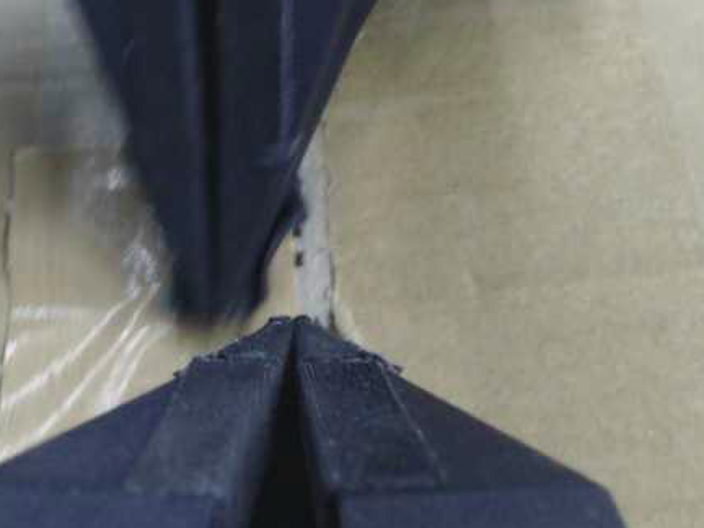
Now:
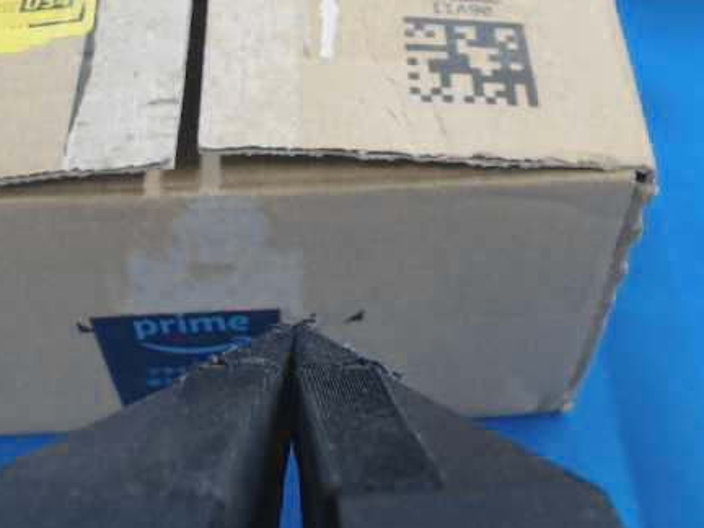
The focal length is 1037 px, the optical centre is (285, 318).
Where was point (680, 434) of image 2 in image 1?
out of view
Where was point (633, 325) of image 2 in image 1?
out of view
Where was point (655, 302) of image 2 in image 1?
out of view
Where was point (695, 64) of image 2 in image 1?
out of view
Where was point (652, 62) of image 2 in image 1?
out of view
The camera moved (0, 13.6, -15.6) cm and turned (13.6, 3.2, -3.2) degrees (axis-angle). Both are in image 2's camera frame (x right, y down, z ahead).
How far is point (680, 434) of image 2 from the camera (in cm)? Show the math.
In image 1: out of view, so can't triangulate
Depth ≈ 29.7 cm
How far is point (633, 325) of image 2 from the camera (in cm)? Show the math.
In image 1: out of view, so can't triangulate
Depth ≈ 32.0 cm
